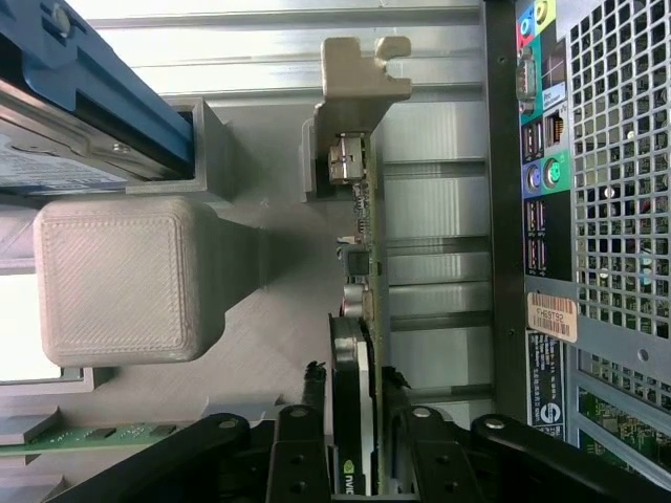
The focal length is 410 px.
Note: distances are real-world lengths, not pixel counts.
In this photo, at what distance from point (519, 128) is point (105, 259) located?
0.624 feet

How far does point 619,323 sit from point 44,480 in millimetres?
266

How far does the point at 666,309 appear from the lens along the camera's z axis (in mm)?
120

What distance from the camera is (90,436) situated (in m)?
0.19

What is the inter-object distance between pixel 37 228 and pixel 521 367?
0.20 metres

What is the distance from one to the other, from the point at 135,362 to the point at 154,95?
3.80 inches

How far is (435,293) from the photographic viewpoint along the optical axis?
0.714ft

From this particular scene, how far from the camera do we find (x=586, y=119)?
150 mm

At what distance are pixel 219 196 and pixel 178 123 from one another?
0.04 metres

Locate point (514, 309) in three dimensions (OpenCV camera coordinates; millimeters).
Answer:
(88, 26, 201)

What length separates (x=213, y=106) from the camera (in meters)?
0.21

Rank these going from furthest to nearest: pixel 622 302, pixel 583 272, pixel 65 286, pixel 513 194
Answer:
pixel 513 194 > pixel 583 272 > pixel 622 302 > pixel 65 286

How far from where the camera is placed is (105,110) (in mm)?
103

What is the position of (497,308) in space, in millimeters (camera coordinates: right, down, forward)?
(80, 26, 202)

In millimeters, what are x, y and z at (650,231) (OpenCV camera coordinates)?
(96, -8, 124)

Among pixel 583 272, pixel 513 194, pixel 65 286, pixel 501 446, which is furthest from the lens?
pixel 513 194

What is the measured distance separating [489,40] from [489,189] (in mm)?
71

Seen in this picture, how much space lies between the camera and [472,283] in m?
0.22

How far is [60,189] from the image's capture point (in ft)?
0.60

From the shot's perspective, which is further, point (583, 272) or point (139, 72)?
point (139, 72)

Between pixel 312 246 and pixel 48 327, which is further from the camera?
pixel 312 246

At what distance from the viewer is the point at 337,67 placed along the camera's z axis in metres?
0.09
